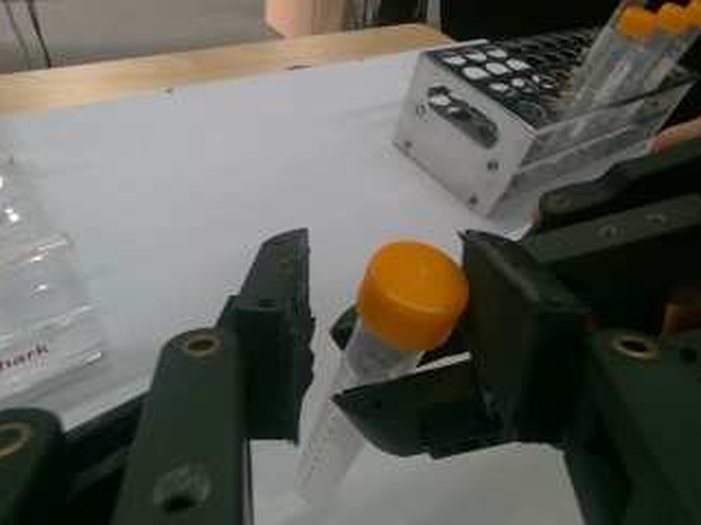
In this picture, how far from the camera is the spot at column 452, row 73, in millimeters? 314 millimeters
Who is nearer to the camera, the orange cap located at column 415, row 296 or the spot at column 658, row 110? the orange cap located at column 415, row 296
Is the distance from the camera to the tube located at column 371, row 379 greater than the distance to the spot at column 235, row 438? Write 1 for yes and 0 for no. 1
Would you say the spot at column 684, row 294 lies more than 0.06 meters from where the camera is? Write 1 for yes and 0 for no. 1
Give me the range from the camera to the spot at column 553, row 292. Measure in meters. 0.072 meters
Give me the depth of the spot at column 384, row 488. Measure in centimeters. 19.7 centimeters
